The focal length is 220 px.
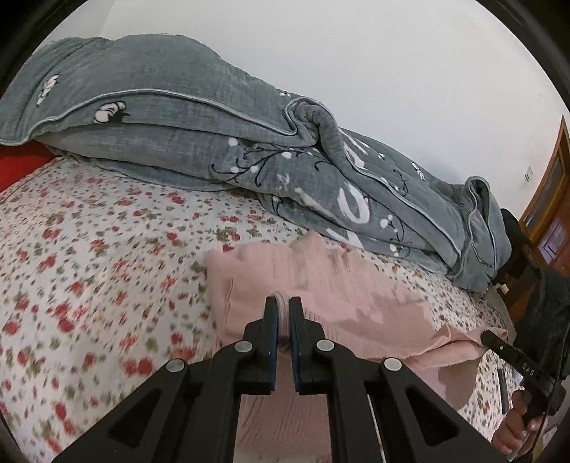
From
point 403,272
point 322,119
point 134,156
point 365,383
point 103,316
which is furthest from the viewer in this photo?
point 403,272

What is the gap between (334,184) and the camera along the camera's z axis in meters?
0.40

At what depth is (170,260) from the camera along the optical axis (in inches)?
10.38

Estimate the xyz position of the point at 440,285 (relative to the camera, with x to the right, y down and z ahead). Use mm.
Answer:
(459, 109, 506)

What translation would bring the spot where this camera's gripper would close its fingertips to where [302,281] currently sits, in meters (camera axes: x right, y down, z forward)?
(0.031, 0.015, 0.181)

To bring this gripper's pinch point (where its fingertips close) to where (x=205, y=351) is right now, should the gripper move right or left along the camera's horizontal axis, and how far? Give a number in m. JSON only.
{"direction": "left", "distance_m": 0.077}

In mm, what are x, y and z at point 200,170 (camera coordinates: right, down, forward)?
(-149, -142, 367)

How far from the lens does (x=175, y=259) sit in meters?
0.27

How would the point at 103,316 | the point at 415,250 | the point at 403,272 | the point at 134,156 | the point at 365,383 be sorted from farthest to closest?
the point at 415,250
the point at 403,272
the point at 134,156
the point at 103,316
the point at 365,383

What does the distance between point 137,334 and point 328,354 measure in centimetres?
20.1

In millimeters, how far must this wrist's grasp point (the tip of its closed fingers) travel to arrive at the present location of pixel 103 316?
199

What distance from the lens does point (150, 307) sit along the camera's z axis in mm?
206

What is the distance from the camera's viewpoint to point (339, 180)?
16.14 inches

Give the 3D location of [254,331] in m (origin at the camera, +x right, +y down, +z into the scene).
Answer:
(-0.012, 0.038, 0.093)

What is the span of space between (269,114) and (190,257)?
0.31m

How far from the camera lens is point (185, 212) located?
358mm

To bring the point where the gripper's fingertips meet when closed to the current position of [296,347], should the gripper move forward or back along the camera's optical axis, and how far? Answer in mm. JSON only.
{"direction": "back", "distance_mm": 48}

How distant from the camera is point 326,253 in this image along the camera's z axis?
38.7 centimetres

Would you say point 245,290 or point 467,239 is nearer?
point 245,290

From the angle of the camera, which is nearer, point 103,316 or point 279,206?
point 103,316

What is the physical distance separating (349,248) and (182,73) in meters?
0.48

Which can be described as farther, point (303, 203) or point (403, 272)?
point (403, 272)

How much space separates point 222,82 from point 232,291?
0.37 meters

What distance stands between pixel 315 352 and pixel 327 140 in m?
0.43

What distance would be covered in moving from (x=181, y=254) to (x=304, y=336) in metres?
0.24

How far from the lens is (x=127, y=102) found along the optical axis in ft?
0.77

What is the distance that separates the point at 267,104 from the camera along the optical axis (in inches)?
14.95
